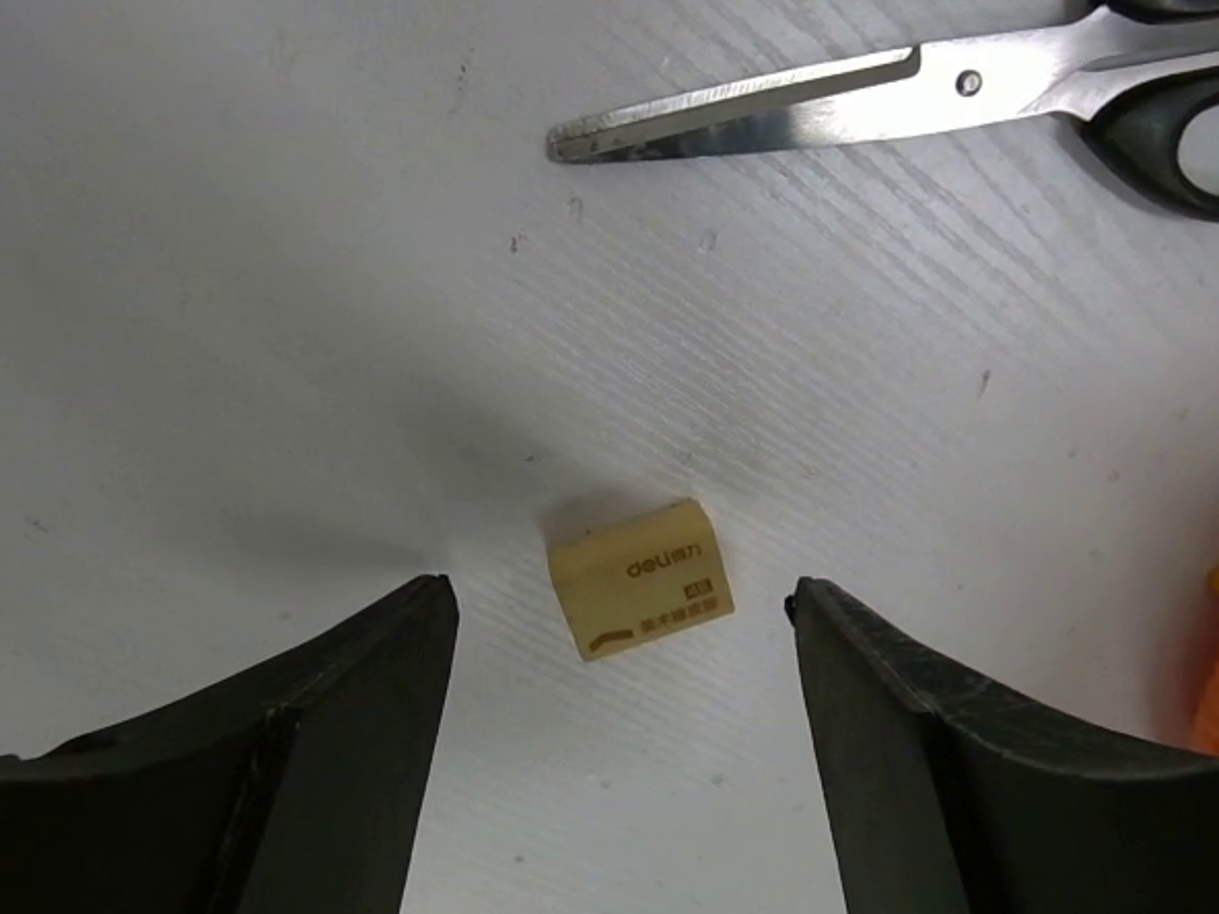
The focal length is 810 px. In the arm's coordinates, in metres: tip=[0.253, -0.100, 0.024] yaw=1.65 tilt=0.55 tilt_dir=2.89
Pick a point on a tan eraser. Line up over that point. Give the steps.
Tan eraser: pixel (641, 581)
Where the gripper would land: (618, 581)
Gap right in the image ≈ 0.004 m
Gap up in the image ≈ 0.000 m
Image right, in the arm's axes = (cos(yaw), sin(yaw)) = (cos(1.65), sin(1.65)) = (-0.079, 0.997)
Image up, in the arm's axes = (-sin(yaw), cos(yaw)) = (-0.997, -0.079)
Move = gap right * image right + gap up * image up = 0.004 * (-0.079, 0.997) + 0.000 * (-0.997, -0.079) = (0.000, 0.004) m
Goal = tip + move = (0.253, -0.100) + (0.000, 0.004) = (0.253, -0.096) m
Length of the move = sqrt(0.000^2 + 0.004^2) = 0.004 m
Lined up before the move (within 0.02 m)? 0.004 < 0.02, so yes
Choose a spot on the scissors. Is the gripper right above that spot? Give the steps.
Scissors: pixel (1139, 66)
Where the gripper would land: (618, 581)
Gap right in the image ≈ 0.095 m
Gap up in the image ≈ 0.089 m
Image right, in the arm's axes = (cos(yaw), sin(yaw)) = (cos(1.65), sin(1.65)) = (-0.079, 0.997)
Image up, in the arm's axes = (-sin(yaw), cos(yaw)) = (-0.997, -0.079)
Move = gap right * image right + gap up * image up = 0.095 * (-0.079, 0.997) + 0.089 * (-0.997, -0.079) = (-0.096, 0.088) m
Goal = tip + move = (0.253, -0.100) + (-0.096, 0.088) = (0.157, -0.012) m
Length of the move = sqrt((-0.096)^2 + 0.088^2) = 0.130 m
Lined up (within 0.02 m)? 0.130 >= 0.02, so no
